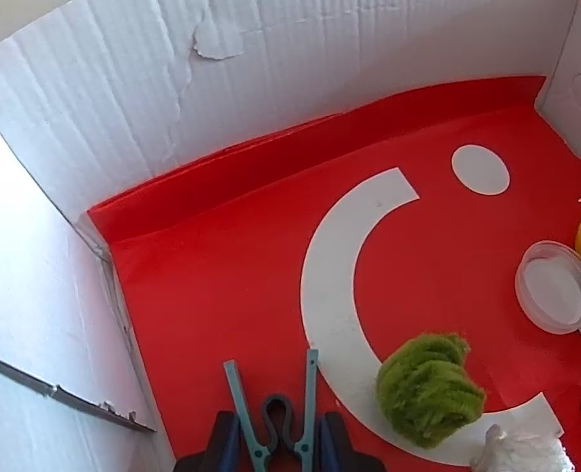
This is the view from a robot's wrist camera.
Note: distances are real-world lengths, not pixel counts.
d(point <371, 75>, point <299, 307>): 4.2 inches
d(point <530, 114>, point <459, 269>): 5.3 inches
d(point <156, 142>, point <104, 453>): 4.3 inches
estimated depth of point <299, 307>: 5.8 inches
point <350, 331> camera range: 5.5 inches
